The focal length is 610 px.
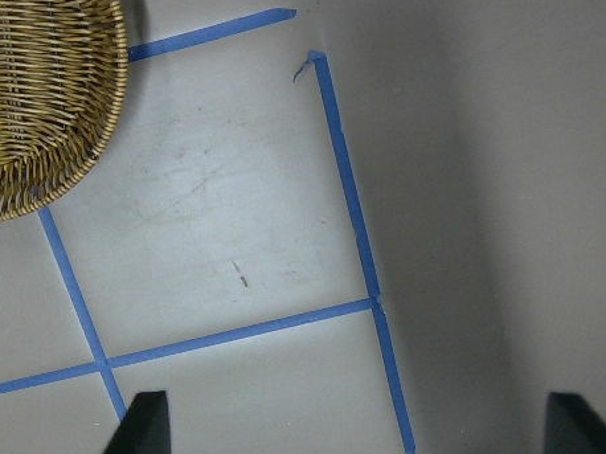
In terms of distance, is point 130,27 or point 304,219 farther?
point 304,219

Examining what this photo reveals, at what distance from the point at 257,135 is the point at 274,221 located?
2.72 inches

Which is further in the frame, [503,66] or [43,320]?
[43,320]

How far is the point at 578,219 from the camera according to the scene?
0.483m

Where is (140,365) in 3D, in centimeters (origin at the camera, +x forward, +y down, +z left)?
(51.8, 11.7, 13.6)

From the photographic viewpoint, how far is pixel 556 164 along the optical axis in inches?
18.48

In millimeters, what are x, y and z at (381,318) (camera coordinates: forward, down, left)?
(507, 75, -65)

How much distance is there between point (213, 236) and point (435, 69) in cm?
21.1

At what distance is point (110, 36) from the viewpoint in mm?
412

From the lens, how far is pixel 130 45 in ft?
1.432

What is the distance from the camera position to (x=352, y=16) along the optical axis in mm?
433

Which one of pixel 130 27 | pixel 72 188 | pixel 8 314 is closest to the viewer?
pixel 130 27

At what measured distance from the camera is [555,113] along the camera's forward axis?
45.7 cm

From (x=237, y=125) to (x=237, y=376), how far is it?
0.214 meters

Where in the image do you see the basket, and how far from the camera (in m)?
(25, 89), 0.439 m

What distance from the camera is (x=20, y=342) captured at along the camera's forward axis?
0.509 metres

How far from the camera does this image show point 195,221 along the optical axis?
0.479 metres

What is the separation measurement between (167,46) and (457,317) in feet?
1.023
